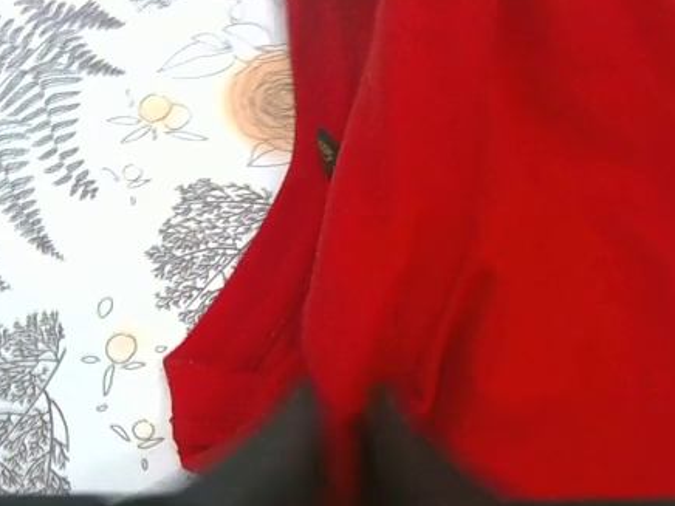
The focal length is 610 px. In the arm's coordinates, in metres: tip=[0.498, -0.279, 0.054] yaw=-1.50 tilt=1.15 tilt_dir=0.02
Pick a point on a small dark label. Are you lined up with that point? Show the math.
Small dark label: at (324, 135)
Spot straight below the gripper: (342, 393)
Offset right in the image ≈ -0.005 m
Offset up in the image ≈ 0.085 m
Image right, in the arm's axes = (cos(yaw), sin(yaw)) = (cos(-1.50), sin(-1.50)) = (0.071, -0.997)
Image up, in the arm's axes = (-sin(yaw), cos(yaw)) = (0.997, 0.071)
Move = offset right × image right + offset up × image up = -0.005 × (0.071, -0.997) + 0.085 × (0.997, 0.071) = (0.084, 0.011) m
New position = tip + move = (0.498, -0.279) + (0.084, 0.011) = (0.582, -0.268) m
Length of the move = √(0.084² + 0.011²) = 0.085 m
Lined up (within 0.02 m)? 0.085 ≥ 0.02, so no
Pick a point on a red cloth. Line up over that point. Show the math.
Red cloth: at (579, 232)
Spot straight below the gripper: (342, 393)
Offset right in the image ≈ 0.072 m
Offset up in the image ≈ 0.051 m
Image right, in the arm's axes = (cos(yaw), sin(yaw)) = (cos(-1.50), sin(-1.50)) = (0.071, -0.997)
Image up, in the arm's axes = (-sin(yaw), cos(yaw)) = (0.997, 0.071)
Move = offset right × image right + offset up × image up = 0.072 × (0.071, -0.997) + 0.051 × (0.997, 0.071) = (0.056, -0.068) m
New position = tip + move = (0.498, -0.279) + (0.056, -0.068) = (0.554, -0.347) m
Length of the move = √(0.056² + (-0.068)²) = 0.088 m
Lined up to begin with (within 0.02 m)? 0.088 ≥ 0.02, so no
